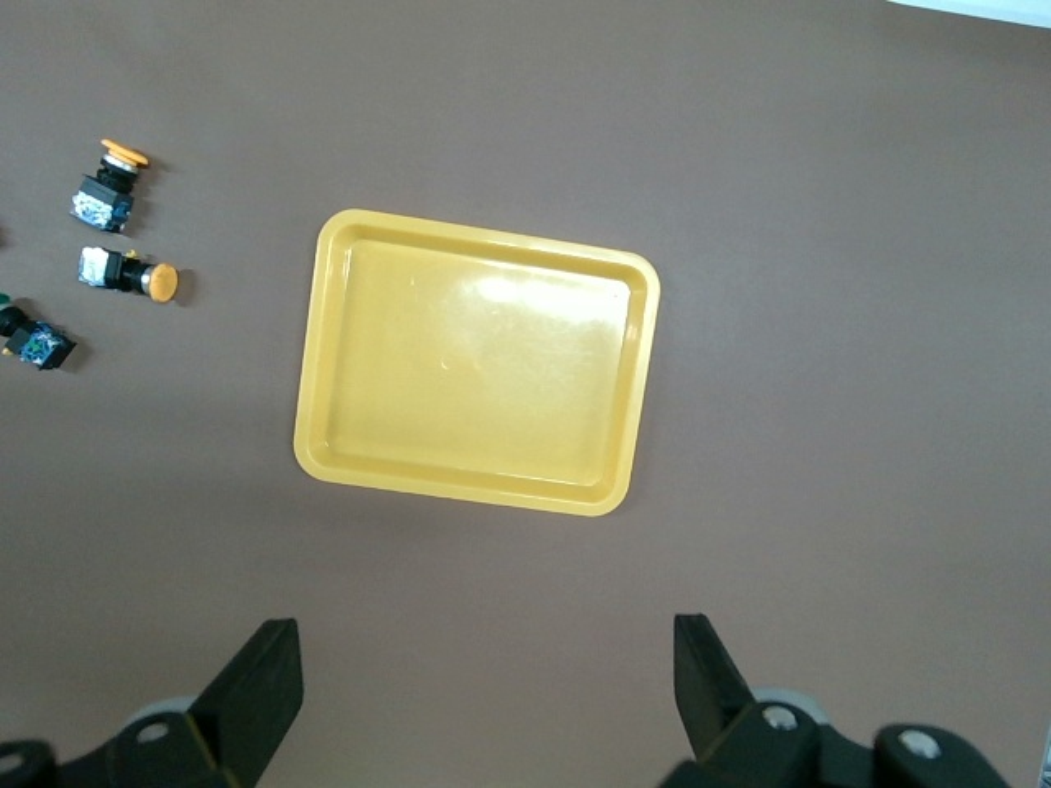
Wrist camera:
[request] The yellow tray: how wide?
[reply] 33.1 centimetres
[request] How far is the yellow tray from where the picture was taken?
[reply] 64.4 centimetres
